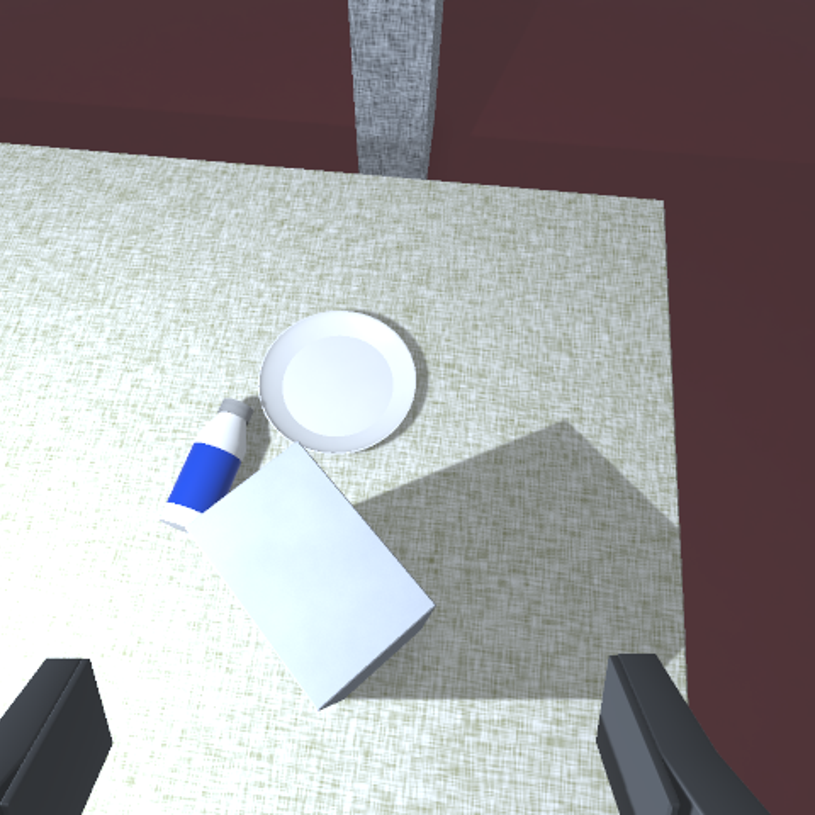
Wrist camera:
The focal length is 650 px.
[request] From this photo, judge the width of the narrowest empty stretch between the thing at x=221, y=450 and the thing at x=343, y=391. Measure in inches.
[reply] Approx. 0.4 in
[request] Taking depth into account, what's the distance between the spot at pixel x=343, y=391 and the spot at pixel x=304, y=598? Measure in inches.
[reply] Approx. 11.5 in
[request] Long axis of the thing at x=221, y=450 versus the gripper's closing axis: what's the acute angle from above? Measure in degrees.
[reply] Approx. 72°
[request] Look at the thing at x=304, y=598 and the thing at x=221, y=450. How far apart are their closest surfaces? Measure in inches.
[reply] Approx. 1.8 in
